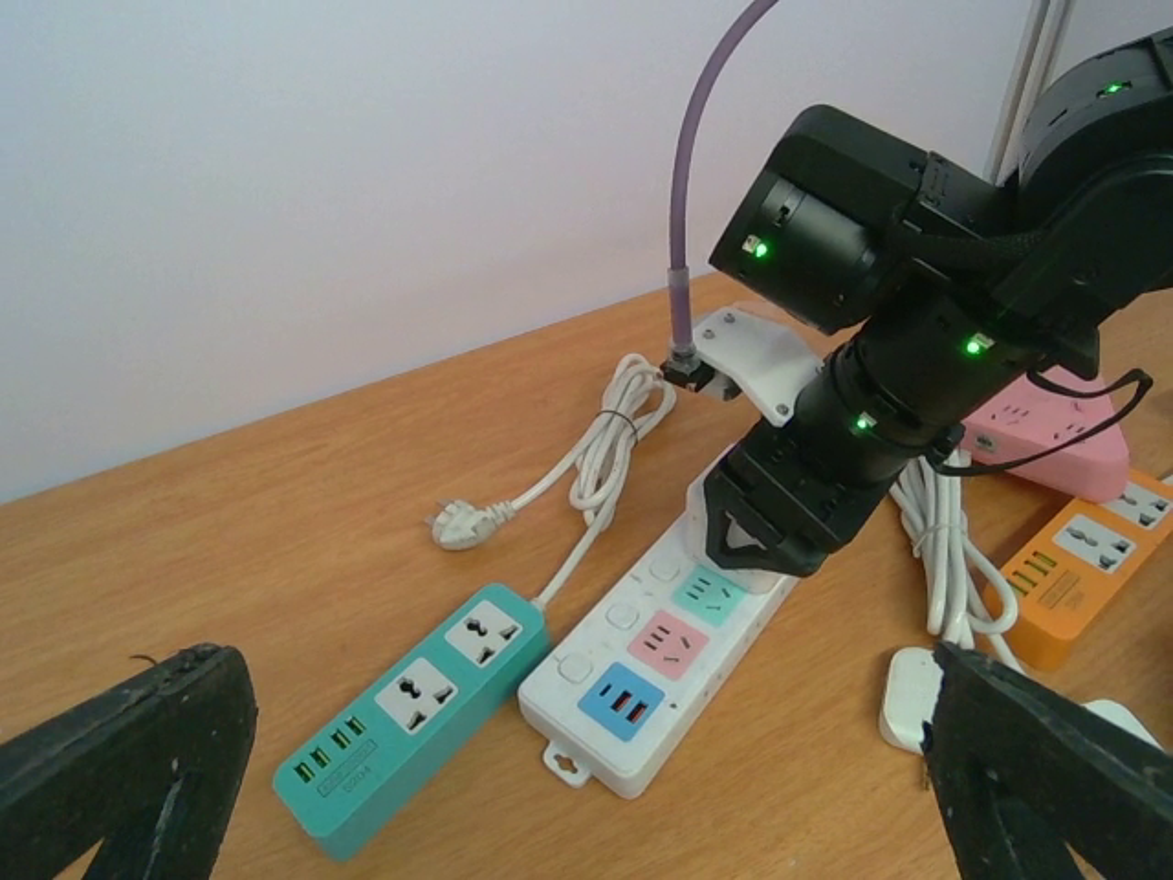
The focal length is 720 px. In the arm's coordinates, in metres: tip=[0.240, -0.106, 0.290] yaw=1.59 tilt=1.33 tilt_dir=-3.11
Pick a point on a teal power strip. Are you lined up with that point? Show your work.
Teal power strip: at (349, 780)
Where the gripper would land if lowered vertically: below the image
Offset right in the image ≈ -0.136 m
Offset up in the image ≈ 0.108 m
Image right, in the arm's axes = (cos(yaw), sin(yaw)) = (cos(1.59), sin(1.59)) = (-0.019, 1.000)
Image up, in the arm's axes = (-sin(yaw), cos(yaw)) = (-1.000, -0.019)
Move = offset right × image right + offset up × image up = -0.136 × (-0.019, 1.000) + 0.108 × (-1.000, -0.019) = (-0.105, -0.138) m
New position = tip + move = (0.240, -0.106) + (-0.105, -0.138) = (0.135, -0.244) m
Distance to move = √((-0.105)² + (-0.138)²) = 0.173 m
Lined up (within 0.02 m)? 0.173 ≥ 0.02, so no
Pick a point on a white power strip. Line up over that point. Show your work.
White power strip: at (616, 695)
Where the gripper would land if lowered vertically: below the image
Offset right in the image ≈ -0.004 m
Offset up in the image ≈ 0.148 m
Image right, in the arm's axes = (cos(yaw), sin(yaw)) = (cos(1.59), sin(1.59)) = (-0.019, 1.000)
Image up, in the arm's axes = (-sin(yaw), cos(yaw)) = (-1.000, -0.019)
Move = offset right × image right + offset up × image up = -0.004 × (-0.019, 1.000) + 0.148 × (-1.000, -0.019) = (-0.148, -0.007) m
New position = tip + move = (0.240, -0.106) + (-0.148, -0.007) = (0.092, -0.113) m
Distance to move = √((-0.148)² + (-0.007)²) = 0.148 m
Already lined up (within 0.02 m)? 0.148 ≥ 0.02, so no
